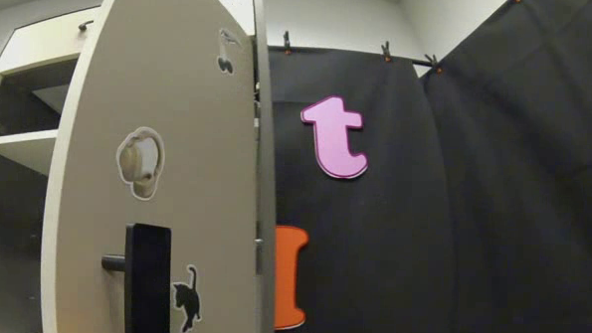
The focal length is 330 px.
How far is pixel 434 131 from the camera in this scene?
34.81 inches

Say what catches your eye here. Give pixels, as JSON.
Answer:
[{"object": "black door handle", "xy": [146, 278]}]

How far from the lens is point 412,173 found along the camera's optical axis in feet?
2.71

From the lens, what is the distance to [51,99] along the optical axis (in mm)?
540

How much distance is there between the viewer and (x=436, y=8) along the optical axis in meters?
1.46

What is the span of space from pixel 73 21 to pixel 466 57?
1001 mm

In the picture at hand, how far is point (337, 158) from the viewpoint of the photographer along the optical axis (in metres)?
0.83

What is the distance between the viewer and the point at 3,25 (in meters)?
1.27

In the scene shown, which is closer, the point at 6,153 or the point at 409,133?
the point at 6,153

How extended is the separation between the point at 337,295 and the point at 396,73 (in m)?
0.79

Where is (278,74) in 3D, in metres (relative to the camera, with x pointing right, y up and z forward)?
(-0.044, 0.327, 0.952)

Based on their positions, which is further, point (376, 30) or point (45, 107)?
point (376, 30)

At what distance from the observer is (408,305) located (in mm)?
679

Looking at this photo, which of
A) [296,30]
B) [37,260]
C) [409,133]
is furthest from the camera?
[296,30]

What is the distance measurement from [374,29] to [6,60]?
5.736ft

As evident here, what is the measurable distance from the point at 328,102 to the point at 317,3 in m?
1.22

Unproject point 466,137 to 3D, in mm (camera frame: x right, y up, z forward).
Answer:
(490, 102, 809)

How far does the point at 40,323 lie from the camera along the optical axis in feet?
1.55
